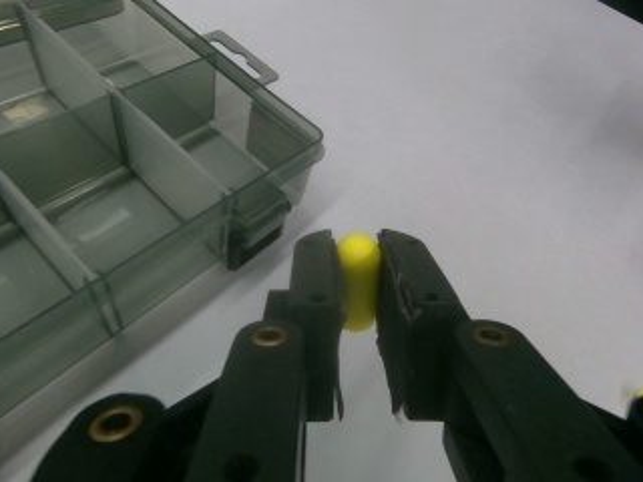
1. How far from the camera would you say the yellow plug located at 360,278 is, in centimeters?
Approximately 9.8 cm.
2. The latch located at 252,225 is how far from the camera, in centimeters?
Approximately 15.2 cm.
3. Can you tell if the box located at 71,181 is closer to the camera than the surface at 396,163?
Yes.
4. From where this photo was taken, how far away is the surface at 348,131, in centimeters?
Approximately 23.8 cm.
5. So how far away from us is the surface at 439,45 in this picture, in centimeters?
Approximately 31.1 cm.
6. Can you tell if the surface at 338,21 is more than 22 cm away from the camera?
Yes.
